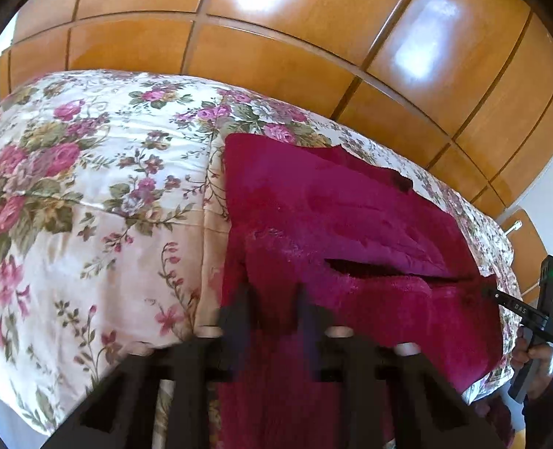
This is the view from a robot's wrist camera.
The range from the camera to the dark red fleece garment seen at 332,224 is 7.5 inches.
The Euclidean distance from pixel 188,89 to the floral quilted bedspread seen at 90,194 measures 9.7 inches.
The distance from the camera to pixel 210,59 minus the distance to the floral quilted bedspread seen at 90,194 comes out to 9.6 inches.
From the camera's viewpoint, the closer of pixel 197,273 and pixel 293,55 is pixel 197,273.
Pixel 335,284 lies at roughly 6.1 inches from the camera.
